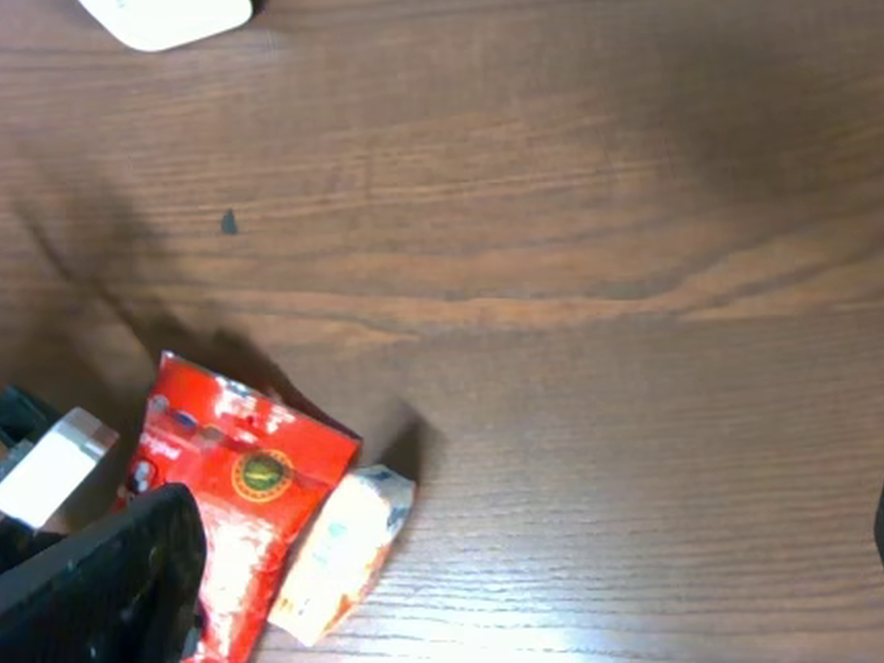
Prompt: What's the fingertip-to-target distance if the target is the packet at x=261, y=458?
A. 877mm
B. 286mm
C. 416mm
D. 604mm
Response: B

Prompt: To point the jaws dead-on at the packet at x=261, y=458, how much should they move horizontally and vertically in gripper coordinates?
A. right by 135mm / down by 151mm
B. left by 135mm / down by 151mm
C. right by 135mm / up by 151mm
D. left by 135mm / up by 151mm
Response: B

